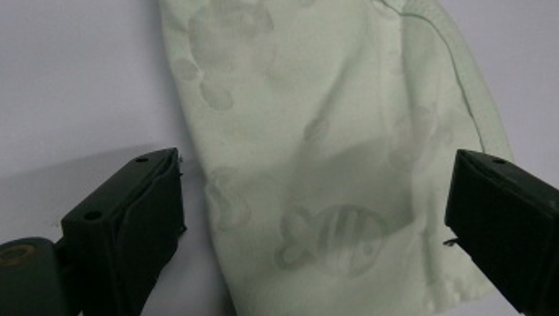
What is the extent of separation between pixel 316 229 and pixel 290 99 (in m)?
0.038

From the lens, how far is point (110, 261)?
62mm

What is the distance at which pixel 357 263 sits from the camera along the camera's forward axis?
9.9 centimetres

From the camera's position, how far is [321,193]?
100mm

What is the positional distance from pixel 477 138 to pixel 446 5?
0.240ft

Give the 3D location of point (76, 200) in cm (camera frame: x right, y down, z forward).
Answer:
(-5.2, 1.1, 9.1)

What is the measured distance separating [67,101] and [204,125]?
3.6 cm

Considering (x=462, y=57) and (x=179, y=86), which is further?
(x=462, y=57)

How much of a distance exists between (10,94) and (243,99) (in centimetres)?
5.7

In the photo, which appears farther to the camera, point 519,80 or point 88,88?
point 519,80

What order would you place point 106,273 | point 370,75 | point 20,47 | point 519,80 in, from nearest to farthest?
1. point 106,273
2. point 20,47
3. point 370,75
4. point 519,80

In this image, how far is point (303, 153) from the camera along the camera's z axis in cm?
10.1

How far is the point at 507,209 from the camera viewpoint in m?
0.074

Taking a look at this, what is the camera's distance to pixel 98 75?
3.82 inches

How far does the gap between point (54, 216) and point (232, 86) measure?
56mm

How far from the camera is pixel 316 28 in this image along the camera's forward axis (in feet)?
0.350

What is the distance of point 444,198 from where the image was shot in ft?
0.364

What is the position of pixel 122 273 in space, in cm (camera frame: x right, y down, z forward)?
(-2.9, 2.1, 6.4)

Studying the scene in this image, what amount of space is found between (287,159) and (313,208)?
16 mm

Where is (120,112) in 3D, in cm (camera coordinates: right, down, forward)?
(-4.3, -1.2, 9.8)

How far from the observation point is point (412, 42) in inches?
4.66

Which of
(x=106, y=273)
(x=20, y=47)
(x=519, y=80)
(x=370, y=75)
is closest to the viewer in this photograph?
(x=106, y=273)

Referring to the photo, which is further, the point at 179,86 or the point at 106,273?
the point at 179,86
